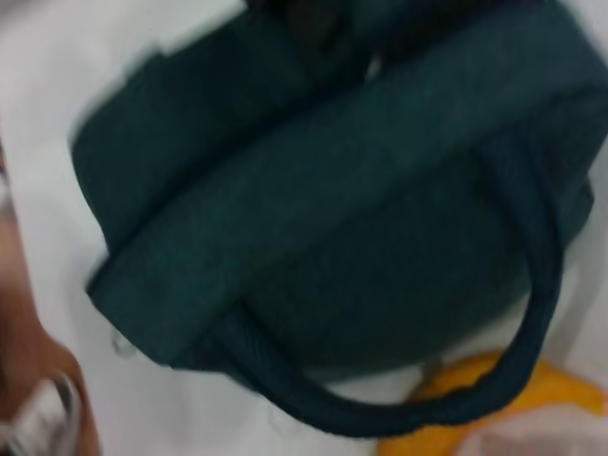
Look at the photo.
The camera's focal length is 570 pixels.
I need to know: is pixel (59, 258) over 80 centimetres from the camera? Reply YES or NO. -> NO
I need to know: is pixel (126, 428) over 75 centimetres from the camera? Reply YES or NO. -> NO
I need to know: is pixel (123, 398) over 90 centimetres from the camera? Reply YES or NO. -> NO
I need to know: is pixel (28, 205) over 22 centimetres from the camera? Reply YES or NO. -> YES
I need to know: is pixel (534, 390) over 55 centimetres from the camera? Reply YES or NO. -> NO
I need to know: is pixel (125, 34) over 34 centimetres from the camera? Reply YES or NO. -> YES
